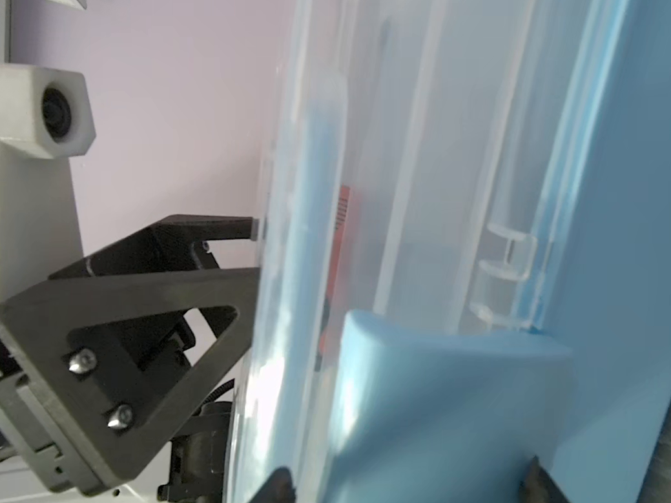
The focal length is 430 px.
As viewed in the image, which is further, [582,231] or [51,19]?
[51,19]

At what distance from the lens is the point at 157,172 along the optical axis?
2.165 ft

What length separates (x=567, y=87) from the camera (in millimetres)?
86

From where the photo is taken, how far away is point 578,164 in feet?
0.29

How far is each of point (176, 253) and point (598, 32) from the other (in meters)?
0.20

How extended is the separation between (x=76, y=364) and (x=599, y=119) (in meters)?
0.16

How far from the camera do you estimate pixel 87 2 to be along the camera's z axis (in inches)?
24.11

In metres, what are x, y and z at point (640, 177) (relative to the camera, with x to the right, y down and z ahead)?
(0.075, -0.017, 0.097)

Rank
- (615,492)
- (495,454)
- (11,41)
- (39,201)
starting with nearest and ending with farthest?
(495,454) → (615,492) → (39,201) → (11,41)

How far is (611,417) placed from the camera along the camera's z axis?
12.3cm

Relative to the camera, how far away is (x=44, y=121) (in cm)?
16.5

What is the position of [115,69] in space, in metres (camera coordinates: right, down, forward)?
(-0.285, -0.227, 0.631)

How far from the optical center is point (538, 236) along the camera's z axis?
0.309ft

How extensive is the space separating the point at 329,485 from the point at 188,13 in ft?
2.20

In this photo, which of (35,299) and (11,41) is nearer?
(35,299)

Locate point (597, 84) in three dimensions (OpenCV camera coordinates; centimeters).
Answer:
(5.4, -3.2, 8.2)

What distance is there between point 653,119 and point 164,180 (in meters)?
0.65

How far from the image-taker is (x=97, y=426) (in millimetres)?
145

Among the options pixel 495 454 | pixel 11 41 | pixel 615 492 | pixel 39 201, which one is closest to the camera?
pixel 495 454

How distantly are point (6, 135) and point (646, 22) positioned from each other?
185 mm

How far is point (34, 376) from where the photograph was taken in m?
0.14

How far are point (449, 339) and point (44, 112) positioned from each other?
158mm

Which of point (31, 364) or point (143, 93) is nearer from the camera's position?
point (31, 364)
